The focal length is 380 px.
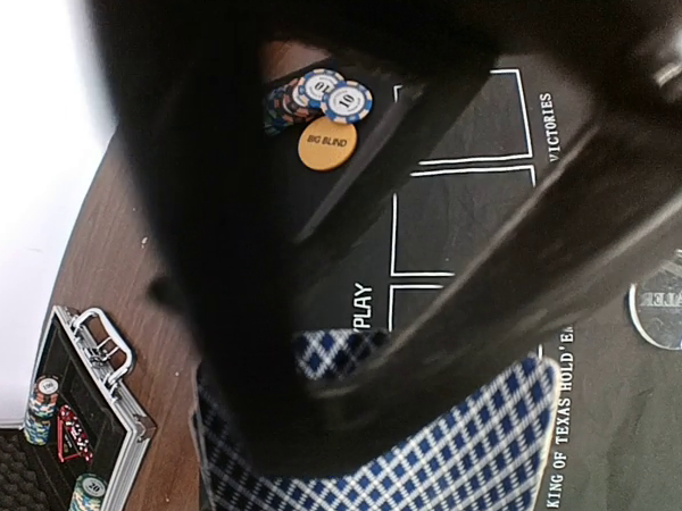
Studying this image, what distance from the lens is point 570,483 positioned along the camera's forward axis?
0.172 meters

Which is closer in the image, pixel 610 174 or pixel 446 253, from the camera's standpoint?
pixel 610 174

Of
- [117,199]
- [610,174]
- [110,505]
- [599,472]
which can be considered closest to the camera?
[610,174]

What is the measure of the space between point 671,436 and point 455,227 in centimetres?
19.7

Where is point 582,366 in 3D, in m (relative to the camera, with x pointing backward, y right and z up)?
(-0.188, 0.143, -0.065)

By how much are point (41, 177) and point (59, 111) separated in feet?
0.282

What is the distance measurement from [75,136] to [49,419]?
36.1 centimetres

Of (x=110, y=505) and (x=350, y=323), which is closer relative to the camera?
(x=350, y=323)

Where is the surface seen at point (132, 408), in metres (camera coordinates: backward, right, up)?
(-0.306, -0.200, -0.142)

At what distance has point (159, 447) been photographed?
30.1 cm

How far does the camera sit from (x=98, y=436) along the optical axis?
0.326 metres

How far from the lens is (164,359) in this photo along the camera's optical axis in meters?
0.316

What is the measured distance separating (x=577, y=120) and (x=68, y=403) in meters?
0.565

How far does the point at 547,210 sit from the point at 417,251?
20.9 centimetres

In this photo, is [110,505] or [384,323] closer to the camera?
[384,323]

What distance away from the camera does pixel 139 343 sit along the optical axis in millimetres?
334

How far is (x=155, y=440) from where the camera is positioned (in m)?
0.305

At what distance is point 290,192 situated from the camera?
291 millimetres

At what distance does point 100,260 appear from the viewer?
38.7cm

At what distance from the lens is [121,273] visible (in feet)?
1.200

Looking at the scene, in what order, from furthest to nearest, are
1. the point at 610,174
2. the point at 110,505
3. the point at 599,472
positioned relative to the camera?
1. the point at 110,505
2. the point at 599,472
3. the point at 610,174

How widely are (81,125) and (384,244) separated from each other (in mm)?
427

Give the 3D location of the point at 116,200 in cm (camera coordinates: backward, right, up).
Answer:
(-39.8, -26.6, 6.7)
